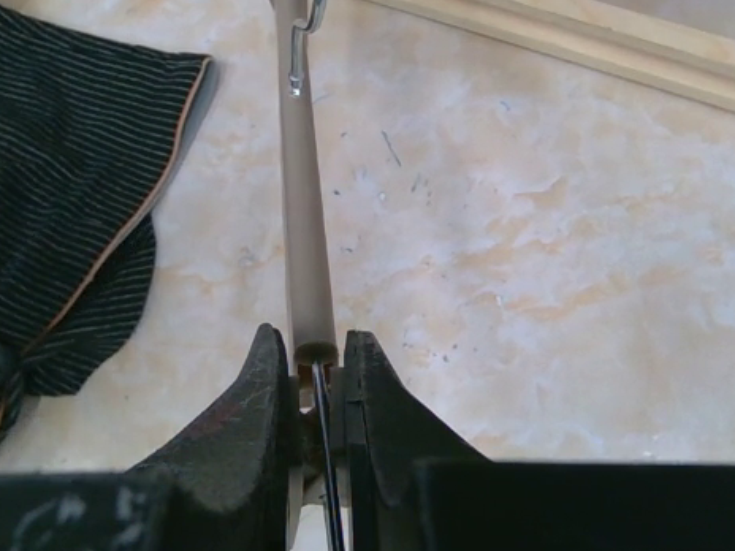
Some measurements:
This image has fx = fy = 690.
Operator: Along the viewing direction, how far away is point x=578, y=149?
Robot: 35.9 cm
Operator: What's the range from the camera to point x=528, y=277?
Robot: 34.8 cm
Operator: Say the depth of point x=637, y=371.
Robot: 32.7 cm
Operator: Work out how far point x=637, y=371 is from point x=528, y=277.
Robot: 6.7 cm
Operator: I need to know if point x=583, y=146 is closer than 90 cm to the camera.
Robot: yes
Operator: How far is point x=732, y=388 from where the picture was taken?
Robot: 31.7 cm
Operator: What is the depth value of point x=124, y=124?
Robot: 40.8 cm
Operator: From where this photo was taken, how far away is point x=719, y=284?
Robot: 32.9 cm
